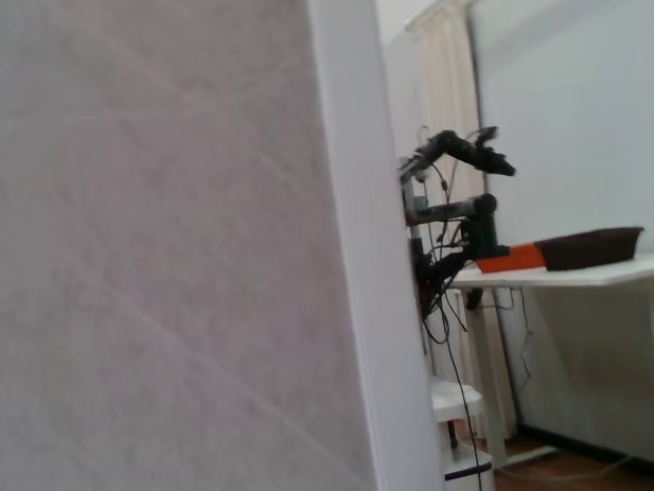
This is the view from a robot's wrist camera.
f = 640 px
the desk at (585, 273) z distance from camera (m) = 1.90
the spot at (264, 143) z distance from camera (m) = 0.51
the spot at (118, 240) z distance from camera (m) = 0.47
the spot at (495, 355) z distance from camera (m) = 2.99
the spot at (562, 105) z distance from camera (m) = 2.56
the spot at (573, 203) z distance from camera (m) = 2.53
